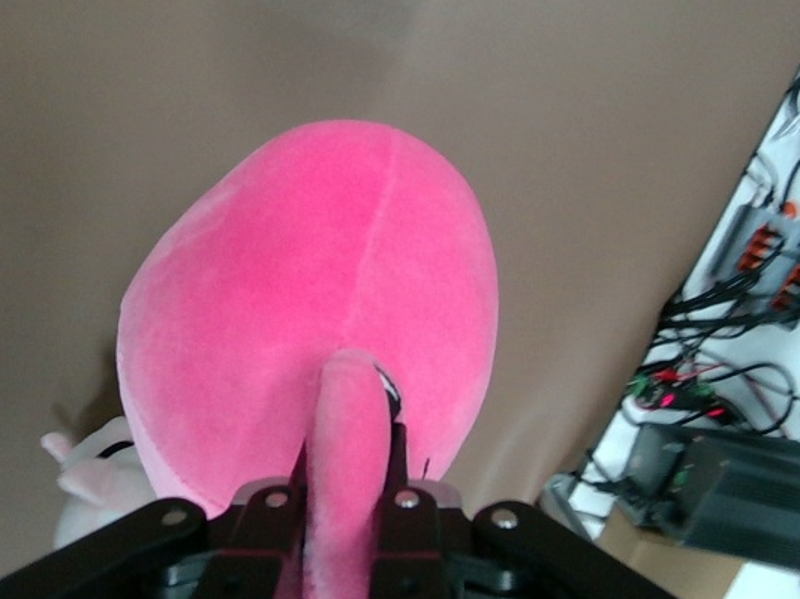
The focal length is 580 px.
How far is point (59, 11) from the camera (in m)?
0.51
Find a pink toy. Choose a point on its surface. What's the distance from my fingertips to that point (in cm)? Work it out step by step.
Where the fingertips would meet: pixel (357, 481), depth ≈ 16.4 cm
Pink toy: pixel (334, 256), depth ≈ 18.9 cm
Forward = object depth - fingertip depth = 18.9 - 16.4 = 2.5 cm
Right of the fingertips ≈ -0.9 cm
Down from the fingertips ≈ -6.4 cm
Distance = sqrt(forward^2 + right^2 + down^2) = sqrt(2.5^2 + (-0.9)^2 + (-6.4)^2) = 6.9 cm
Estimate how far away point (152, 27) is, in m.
0.52
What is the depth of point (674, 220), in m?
0.65
